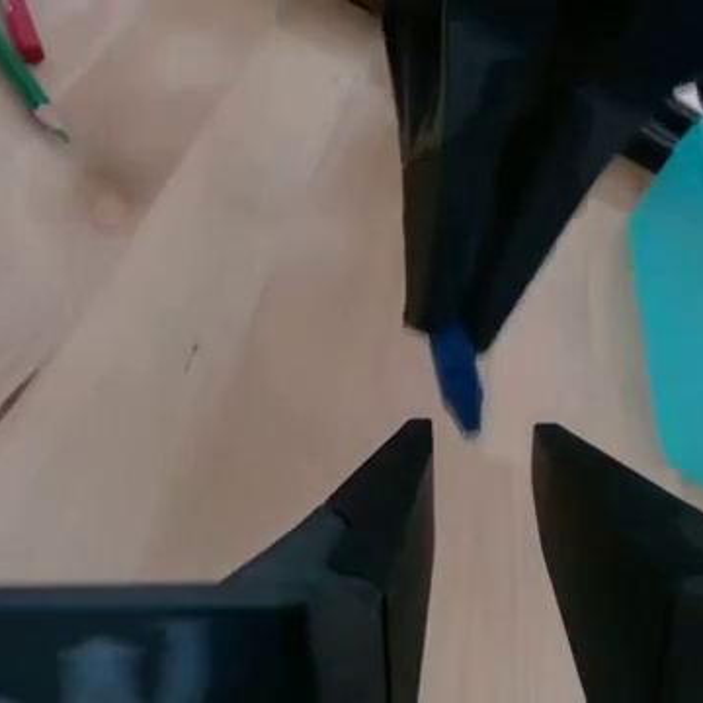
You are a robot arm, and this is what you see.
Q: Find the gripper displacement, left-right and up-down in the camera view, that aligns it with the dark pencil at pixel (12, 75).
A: 15.9 centimetres to the left; 7.0 centimetres up.
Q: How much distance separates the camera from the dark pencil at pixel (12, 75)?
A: Around 22.3 centimetres.
